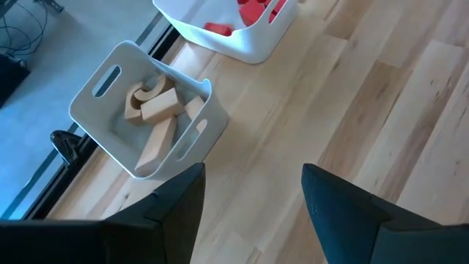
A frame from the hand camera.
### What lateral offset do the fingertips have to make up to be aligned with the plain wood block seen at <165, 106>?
Estimate: 11.5 cm left.

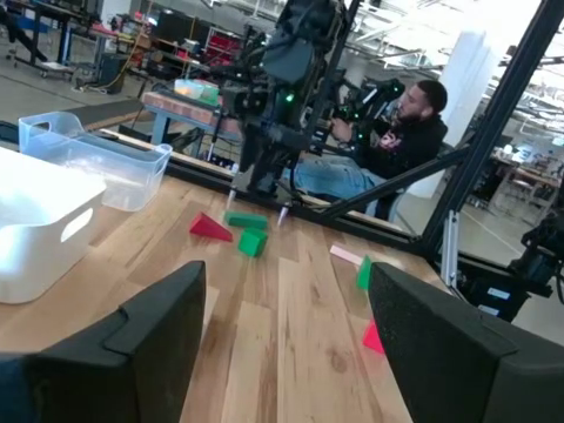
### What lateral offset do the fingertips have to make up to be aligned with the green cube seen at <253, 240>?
Estimate: 2.2 cm left.

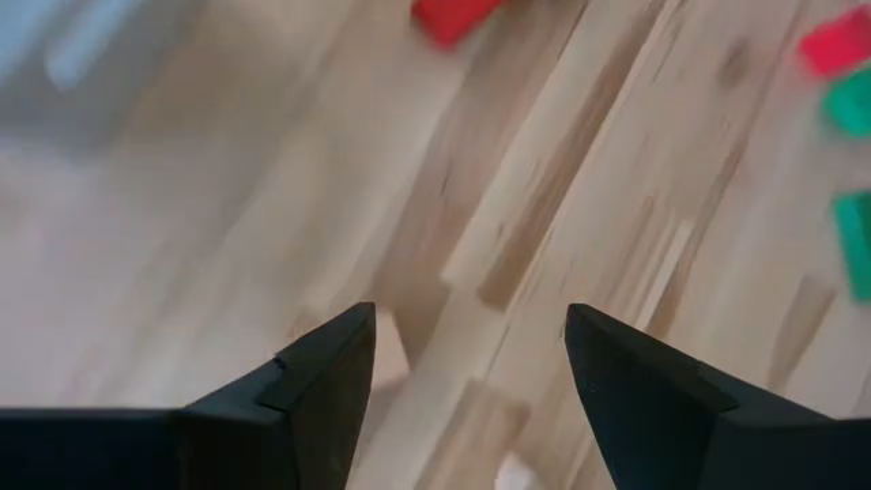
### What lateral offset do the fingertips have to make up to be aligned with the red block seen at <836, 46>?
Estimate: 25.5 cm right.

